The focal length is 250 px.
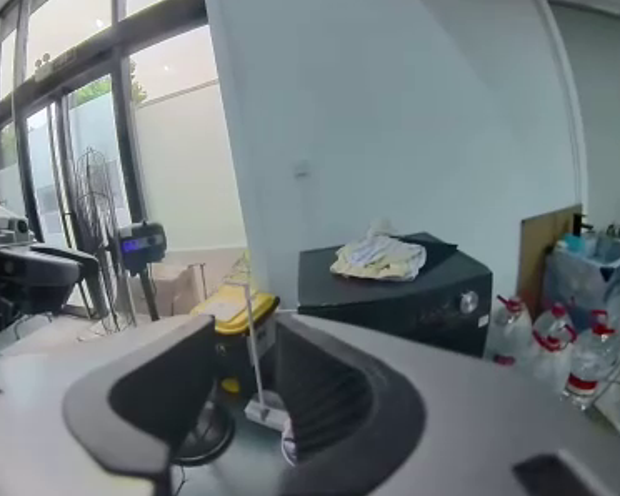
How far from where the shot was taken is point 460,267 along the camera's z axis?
810 mm

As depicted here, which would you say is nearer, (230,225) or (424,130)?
(424,130)

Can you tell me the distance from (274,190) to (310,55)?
796mm

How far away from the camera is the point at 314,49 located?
1126 millimetres

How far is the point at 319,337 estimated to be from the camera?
0.098 metres

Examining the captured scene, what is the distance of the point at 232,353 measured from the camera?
1272 mm

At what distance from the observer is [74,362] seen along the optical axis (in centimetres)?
4.4

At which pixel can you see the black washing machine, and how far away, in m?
(414, 293), 0.725 m

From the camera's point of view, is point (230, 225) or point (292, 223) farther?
point (230, 225)

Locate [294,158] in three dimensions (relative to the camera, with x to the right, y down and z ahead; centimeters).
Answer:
(-7.5, -48.4, 131.9)

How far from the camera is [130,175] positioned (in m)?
1.611

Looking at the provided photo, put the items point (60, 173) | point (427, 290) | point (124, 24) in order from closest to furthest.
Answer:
1. point (427, 290)
2. point (124, 24)
3. point (60, 173)

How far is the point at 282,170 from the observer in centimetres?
133.8

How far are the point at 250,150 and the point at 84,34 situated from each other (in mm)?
2214

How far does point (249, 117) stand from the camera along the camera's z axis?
1.240 m

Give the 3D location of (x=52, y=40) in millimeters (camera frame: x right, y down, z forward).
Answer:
(-2593, -2073, 1121)

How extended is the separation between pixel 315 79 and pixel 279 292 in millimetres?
1258

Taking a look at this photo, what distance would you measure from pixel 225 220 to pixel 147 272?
3.030ft
